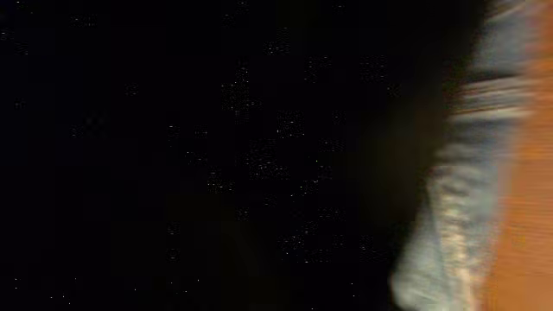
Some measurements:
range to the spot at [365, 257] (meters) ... 0.087
